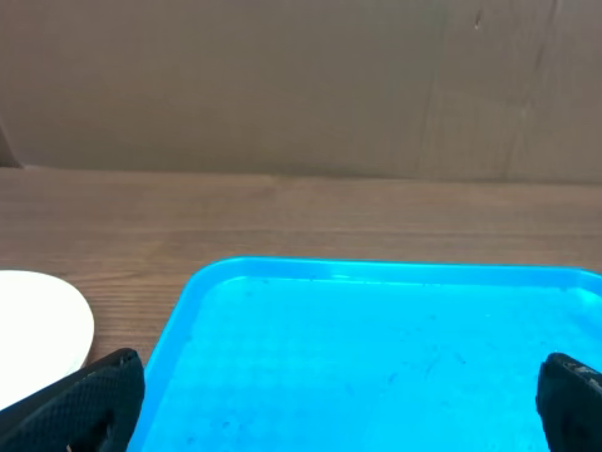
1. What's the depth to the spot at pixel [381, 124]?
It's roughly 58.0 cm from the lens.
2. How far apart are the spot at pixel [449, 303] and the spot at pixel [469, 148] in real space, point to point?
Estimated: 32.1 cm.
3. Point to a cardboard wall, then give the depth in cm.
[340, 75], 54.9 cm
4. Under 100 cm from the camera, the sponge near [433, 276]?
I can't find the sponge in this picture.
